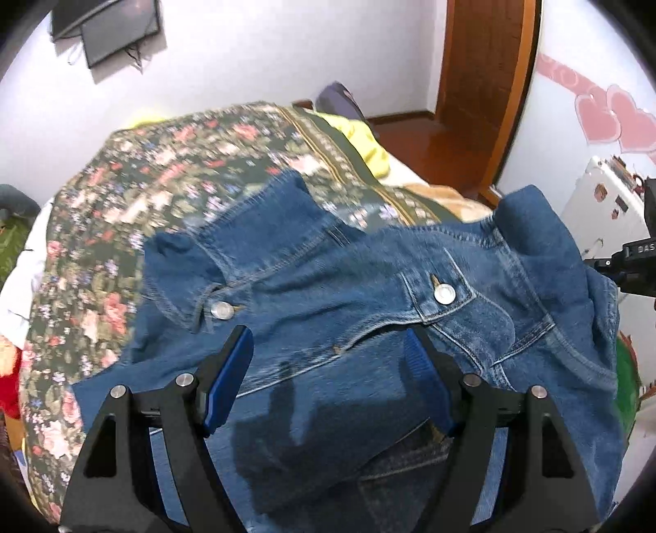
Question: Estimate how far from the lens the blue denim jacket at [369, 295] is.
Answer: The blue denim jacket at [369, 295] sits about 20.3 cm away.

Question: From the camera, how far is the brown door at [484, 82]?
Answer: Roughly 117.1 cm.

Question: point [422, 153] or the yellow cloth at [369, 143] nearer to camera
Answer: It's the yellow cloth at [369, 143].

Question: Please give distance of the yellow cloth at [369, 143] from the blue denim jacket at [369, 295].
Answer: About 31.9 cm, straight-line.

